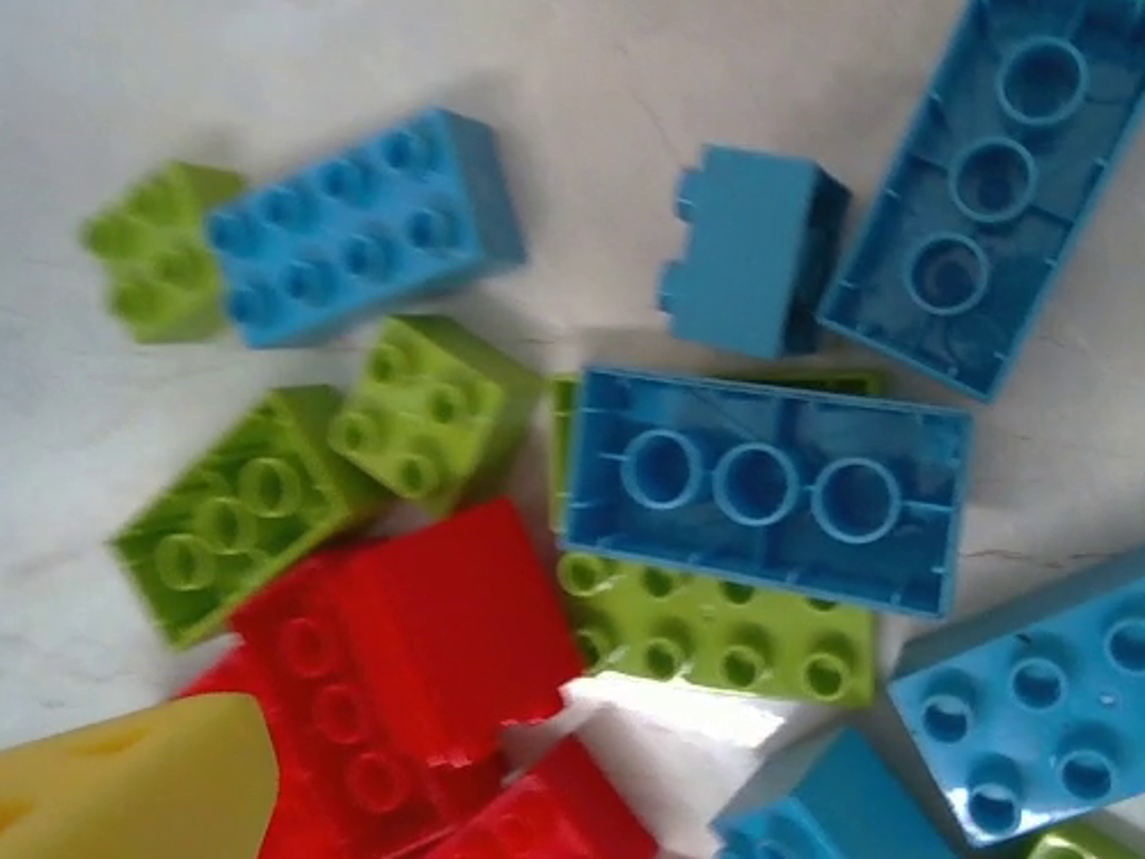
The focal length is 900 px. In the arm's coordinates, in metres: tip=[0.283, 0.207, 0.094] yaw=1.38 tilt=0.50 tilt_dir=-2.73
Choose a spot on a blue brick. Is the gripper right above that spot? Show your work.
Blue brick: at (768, 489)
Where the gripper would land: (806, 609)
Gap right in the picture ≈ -0.009 m
Gap up in the picture ≈ 0.018 m
Picture right, in the arm's axes = (cos(yaw), sin(yaw)) = (cos(1.38), sin(1.38)) = (0.190, 0.982)
Picture up, in the arm's axes = (-sin(yaw), cos(yaw)) = (-0.982, 0.190)
Move = gap right × picture right + gap up × picture up = -0.009 × (0.190, 0.982) + 0.018 × (-0.982, 0.190) = (-0.019, -0.005) m
New position = tip + move = (0.283, 0.207) + (-0.019, -0.005) = (0.264, 0.202) m
Distance to move = √((-0.019)² + (-0.005)²) = 0.01965 m
Lined up (within 0.02 m)? 0.01965 < 0.02, so yes
